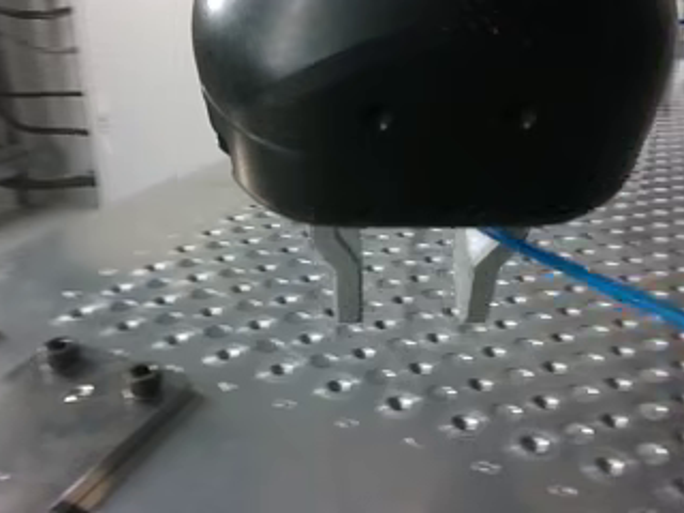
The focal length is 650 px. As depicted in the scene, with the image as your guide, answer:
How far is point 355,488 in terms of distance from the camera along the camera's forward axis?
0.162m

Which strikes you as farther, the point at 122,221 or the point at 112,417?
the point at 122,221

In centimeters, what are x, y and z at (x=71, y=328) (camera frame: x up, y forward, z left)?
(-2.4, 22.4, 9.2)

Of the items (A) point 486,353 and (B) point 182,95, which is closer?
(A) point 486,353

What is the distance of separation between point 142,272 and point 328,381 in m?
0.102

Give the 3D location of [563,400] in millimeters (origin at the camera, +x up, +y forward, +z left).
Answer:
(-44, 196, -68)

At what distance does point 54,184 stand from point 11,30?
17.23 inches

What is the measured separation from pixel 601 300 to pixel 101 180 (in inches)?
65.10

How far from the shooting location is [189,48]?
4.767 feet

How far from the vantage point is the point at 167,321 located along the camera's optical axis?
0.760 feet

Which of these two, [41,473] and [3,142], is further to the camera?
[3,142]

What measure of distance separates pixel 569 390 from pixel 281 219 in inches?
6.51

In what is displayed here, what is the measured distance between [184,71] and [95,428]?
4.651 feet

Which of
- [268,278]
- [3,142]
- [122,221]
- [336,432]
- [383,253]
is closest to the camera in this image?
[336,432]

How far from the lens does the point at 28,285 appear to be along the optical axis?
25.0cm

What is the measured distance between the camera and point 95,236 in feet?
0.960

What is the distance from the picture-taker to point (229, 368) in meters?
0.206

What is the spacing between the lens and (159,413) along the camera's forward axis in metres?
0.181

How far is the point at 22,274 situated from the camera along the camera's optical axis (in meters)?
0.258

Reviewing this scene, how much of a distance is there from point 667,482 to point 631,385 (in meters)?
0.042

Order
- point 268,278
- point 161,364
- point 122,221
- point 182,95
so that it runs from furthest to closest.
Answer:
point 182,95, point 122,221, point 268,278, point 161,364

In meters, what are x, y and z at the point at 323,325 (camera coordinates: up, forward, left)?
(-0.025, 0.231, 0.006)

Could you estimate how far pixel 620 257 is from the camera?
290mm
